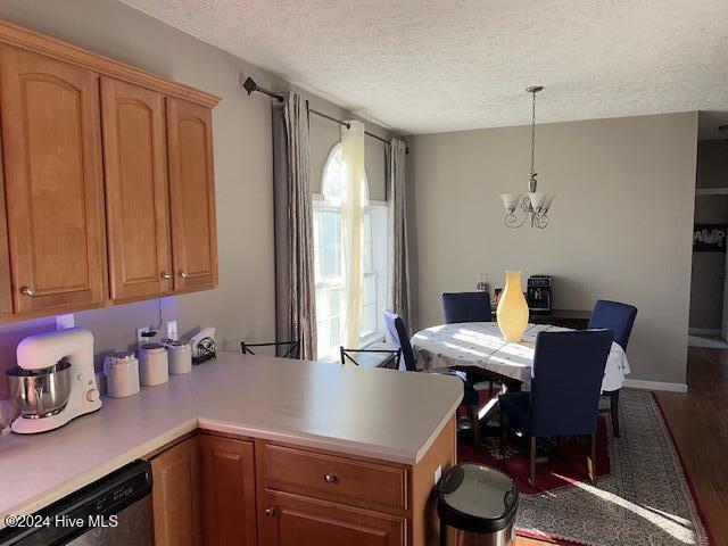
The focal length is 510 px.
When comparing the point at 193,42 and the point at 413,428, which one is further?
the point at 193,42

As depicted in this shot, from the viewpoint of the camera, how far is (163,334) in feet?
8.57

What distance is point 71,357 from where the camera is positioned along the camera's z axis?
1901mm

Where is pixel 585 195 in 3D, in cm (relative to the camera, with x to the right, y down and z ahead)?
(227, -80, 525)

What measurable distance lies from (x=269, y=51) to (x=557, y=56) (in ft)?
5.74

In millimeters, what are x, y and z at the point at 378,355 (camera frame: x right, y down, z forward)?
(137, 796, 4934)

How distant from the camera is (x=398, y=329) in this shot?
3564mm

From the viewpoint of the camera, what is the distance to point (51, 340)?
1.82m

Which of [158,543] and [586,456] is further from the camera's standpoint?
[586,456]

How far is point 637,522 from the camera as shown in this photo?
111 inches

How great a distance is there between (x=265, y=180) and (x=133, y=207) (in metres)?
1.42

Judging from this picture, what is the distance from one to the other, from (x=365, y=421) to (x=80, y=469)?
0.92 m

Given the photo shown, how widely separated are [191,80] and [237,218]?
2.67ft

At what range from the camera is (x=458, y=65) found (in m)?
3.29

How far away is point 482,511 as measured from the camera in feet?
6.15

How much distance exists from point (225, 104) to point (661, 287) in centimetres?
442

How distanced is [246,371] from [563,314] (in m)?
3.60

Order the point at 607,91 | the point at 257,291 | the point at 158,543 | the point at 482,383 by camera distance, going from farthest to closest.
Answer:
the point at 482,383
the point at 607,91
the point at 257,291
the point at 158,543

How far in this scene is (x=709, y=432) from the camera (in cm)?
403

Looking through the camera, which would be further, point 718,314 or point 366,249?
point 718,314

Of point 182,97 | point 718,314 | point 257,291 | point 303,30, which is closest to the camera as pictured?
point 182,97

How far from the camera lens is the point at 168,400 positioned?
6.93 ft

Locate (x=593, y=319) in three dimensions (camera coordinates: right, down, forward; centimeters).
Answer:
(200, 40, 445)
